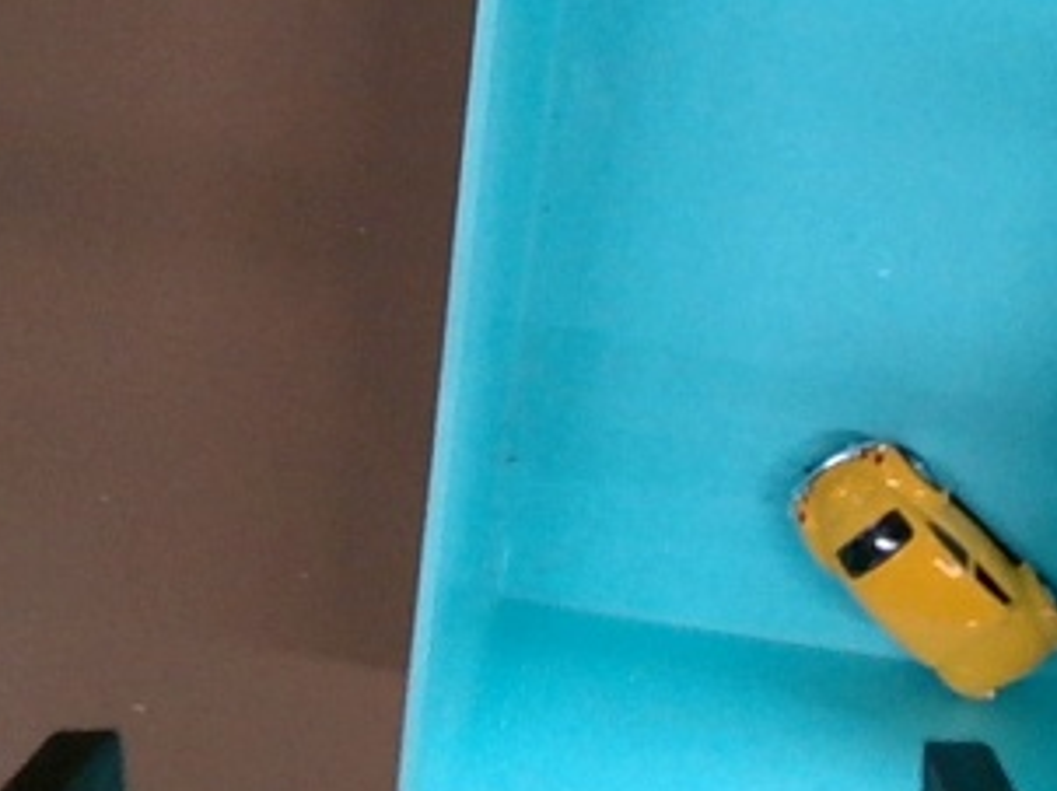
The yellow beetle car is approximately 4.4 cm in width.
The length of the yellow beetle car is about 9.8 cm.
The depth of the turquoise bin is 40.1 cm.
